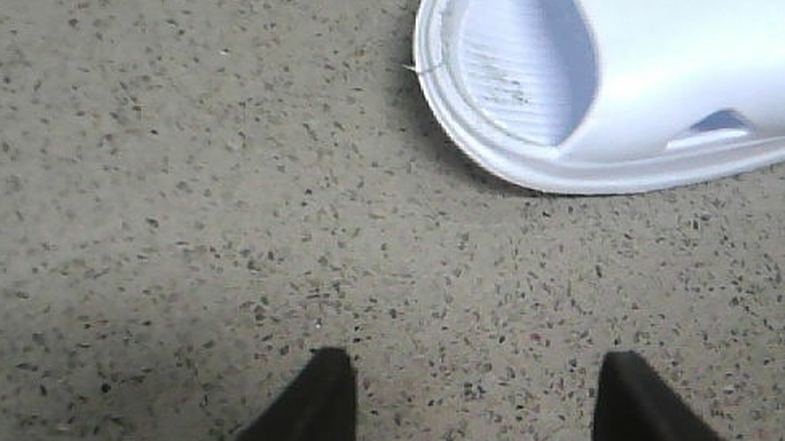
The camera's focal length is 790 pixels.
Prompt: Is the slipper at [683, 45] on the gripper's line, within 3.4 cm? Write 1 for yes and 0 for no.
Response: 0

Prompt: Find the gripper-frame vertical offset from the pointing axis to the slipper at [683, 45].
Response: up 28 mm

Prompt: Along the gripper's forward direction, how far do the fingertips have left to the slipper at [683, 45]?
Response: 133 mm

